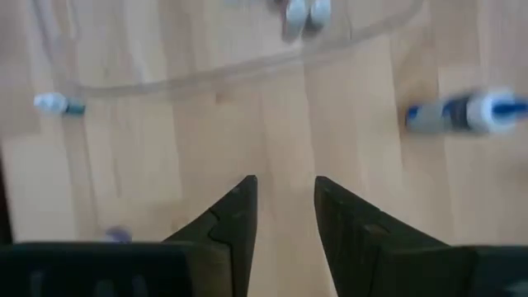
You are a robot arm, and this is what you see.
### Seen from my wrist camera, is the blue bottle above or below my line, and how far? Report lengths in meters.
Up: 0.009 meters.

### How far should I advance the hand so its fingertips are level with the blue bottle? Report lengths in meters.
0.100 meters.

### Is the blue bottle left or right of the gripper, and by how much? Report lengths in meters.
Right: 0.137 meters.

